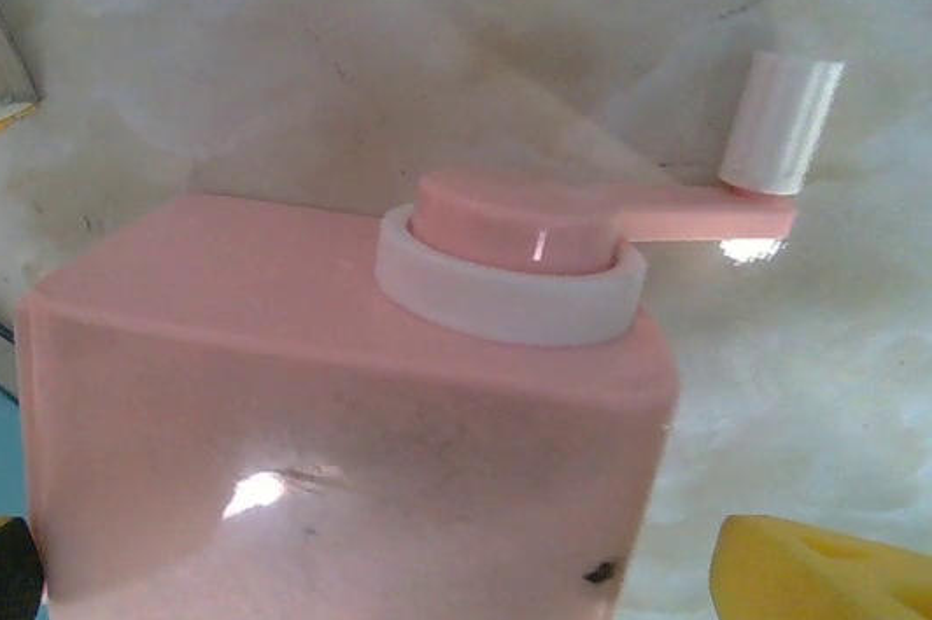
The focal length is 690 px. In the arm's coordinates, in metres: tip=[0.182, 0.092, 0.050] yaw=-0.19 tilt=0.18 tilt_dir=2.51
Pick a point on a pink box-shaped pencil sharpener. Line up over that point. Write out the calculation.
Pink box-shaped pencil sharpener: at (337, 424)
Where the gripper would land: (376, 551)
Gap right in the picture ≈ -0.004 m
Gap up in the picture ≈ 0.024 m
Picture right, in the arm's axes = (cos(yaw), sin(yaw)) = (cos(-0.19), sin(-0.19)) = (0.982, -0.189)
Picture up, in the arm's axes = (-sin(yaw), cos(yaw)) = (0.189, 0.982)
Move = gap right × picture right + gap up × picture up = -0.004 × (0.982, -0.189) + 0.024 × (0.189, 0.982) = (0.001, 0.024) m
New position = tip + move = (0.182, 0.092) + (0.001, 0.024) = (0.183, 0.116) m
Distance to move = √(0.001² + 0.024²) = 0.024 m
Lined up already (within 0.02 m)? 0.024 ≥ 0.02, so no
